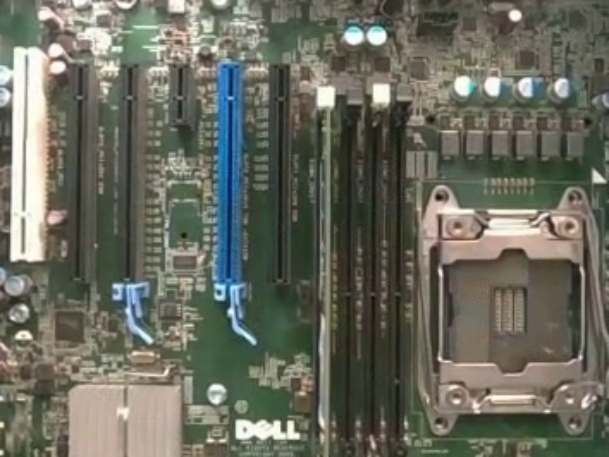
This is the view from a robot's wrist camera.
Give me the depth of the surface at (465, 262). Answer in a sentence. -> It's roughly 11.1 in from the lens.
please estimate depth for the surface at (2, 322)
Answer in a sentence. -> The depth is 11.1 in.
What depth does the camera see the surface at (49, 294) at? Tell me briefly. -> Roughly 11.2 in from the viewpoint.
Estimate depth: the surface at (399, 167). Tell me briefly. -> 11.1 in or so.
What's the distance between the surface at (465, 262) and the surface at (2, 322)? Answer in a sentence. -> My estimate is 7.7 in.
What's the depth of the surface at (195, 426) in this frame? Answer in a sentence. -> It's about 11.1 in away.
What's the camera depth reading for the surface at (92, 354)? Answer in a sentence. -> The surface at (92, 354) sits about 11.1 in away.
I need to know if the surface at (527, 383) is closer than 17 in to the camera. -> Yes.
